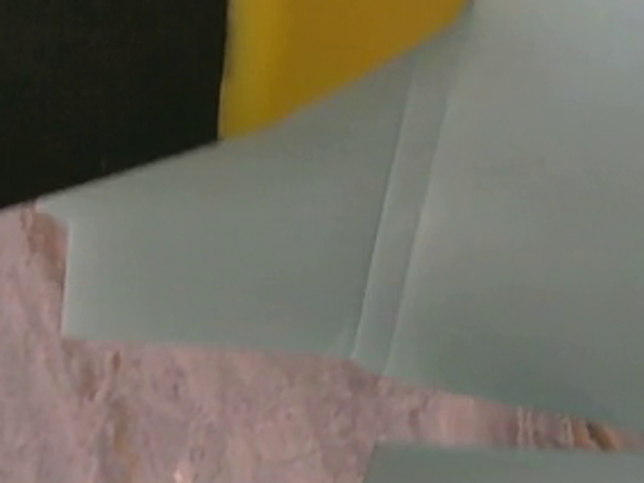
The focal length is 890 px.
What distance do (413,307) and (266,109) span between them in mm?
45

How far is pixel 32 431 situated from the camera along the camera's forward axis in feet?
0.809

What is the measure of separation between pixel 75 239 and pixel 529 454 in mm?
63

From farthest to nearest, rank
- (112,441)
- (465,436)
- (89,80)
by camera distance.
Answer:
(112,441), (465,436), (89,80)

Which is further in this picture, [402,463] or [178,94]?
[402,463]

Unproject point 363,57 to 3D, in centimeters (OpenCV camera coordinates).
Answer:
(0.5, -1.9, 9.3)

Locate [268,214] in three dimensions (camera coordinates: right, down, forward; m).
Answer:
(-0.006, -0.004, 0.114)

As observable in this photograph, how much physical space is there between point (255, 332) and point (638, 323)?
50 mm

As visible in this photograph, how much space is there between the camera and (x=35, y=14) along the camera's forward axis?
0.076m

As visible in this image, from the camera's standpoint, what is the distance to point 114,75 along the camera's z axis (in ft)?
0.260

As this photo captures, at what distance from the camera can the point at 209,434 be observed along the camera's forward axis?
0.225 meters

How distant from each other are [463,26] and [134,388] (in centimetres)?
15.7

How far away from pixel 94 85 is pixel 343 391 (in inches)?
5.63

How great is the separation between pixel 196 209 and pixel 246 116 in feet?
0.102

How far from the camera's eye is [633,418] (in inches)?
4.58

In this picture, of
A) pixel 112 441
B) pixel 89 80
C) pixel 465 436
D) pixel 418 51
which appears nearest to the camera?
pixel 89 80

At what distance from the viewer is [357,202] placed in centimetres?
11.4

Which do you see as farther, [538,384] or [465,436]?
[465,436]

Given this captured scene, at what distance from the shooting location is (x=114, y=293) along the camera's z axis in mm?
114

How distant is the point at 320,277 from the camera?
11.9 cm

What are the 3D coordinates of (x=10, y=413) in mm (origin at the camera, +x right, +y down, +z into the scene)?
(-82, 46, 250)

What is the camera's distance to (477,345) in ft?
0.391
